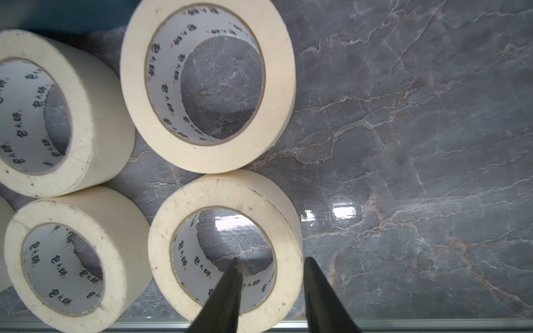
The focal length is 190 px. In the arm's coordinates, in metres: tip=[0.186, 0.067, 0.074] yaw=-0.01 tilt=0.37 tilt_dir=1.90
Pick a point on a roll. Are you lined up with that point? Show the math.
Roll: at (71, 174)
Going straight down, the gripper lands at: (276, 238)
Offset right in the picture: about -0.157 m
Offset up in the picture: about 0.034 m
Picture right, in the arm's axes = (cos(yaw), sin(yaw)) = (cos(-0.01), sin(-0.01)) = (1.000, -0.010)
Picture up, in the arm's axes = (-sin(yaw), cos(yaw)) = (0.010, 1.000)
Move = offset right * picture right + offset up * picture up = -0.157 * (1.000, -0.010) + 0.034 * (0.010, 1.000) = (-0.157, 0.036) m
New position = tip + move = (0.186, 0.067) + (-0.157, 0.036) = (0.029, 0.103) m
Length of the move = sqrt((-0.157)^2 + 0.036^2) = 0.161 m
Lined up (within 0.02 m)? 0.161 >= 0.02, so no
